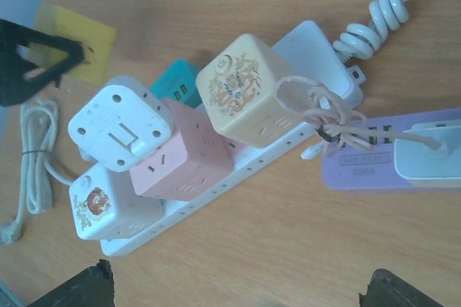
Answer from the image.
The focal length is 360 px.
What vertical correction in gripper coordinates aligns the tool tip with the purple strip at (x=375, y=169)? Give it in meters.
Down: 0.04 m.
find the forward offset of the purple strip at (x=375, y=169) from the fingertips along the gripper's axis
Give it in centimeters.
About 14 cm.
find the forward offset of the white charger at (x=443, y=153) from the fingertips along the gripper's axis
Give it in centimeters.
About 9 cm.
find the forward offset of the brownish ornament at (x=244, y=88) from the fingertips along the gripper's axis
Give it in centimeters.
About 16 cm.
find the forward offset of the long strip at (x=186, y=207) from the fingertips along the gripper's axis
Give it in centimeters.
About 21 cm.
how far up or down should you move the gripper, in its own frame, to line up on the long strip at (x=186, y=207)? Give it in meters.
Down: 0.11 m.
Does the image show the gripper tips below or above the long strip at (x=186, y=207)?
Below.
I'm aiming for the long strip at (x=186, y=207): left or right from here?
Left.
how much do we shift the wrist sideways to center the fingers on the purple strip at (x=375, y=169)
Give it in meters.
Right: 0.09 m.
